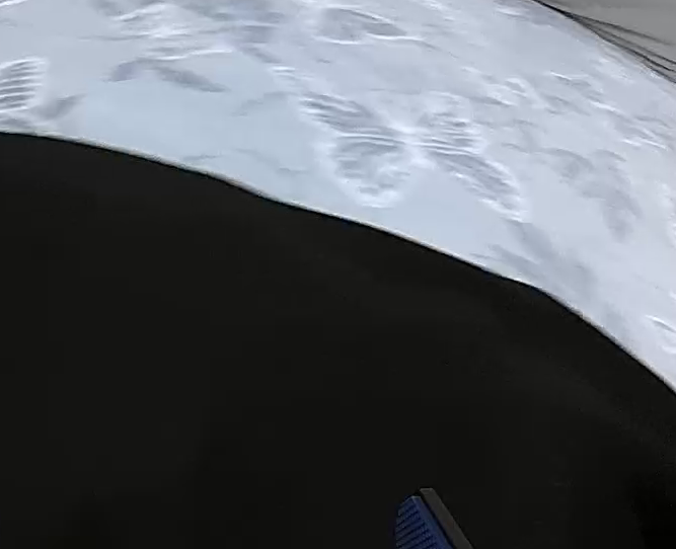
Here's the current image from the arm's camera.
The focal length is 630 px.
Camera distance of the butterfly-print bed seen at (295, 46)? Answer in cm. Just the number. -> 41.7
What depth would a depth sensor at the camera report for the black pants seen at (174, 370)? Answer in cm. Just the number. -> 18.6
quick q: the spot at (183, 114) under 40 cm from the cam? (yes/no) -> yes
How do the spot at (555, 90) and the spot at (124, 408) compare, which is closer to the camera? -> spot at (124, 408)
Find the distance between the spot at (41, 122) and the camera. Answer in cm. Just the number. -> 27.8
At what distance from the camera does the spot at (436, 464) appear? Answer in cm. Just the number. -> 19.7
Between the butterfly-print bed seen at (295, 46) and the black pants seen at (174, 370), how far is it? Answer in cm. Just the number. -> 29.9
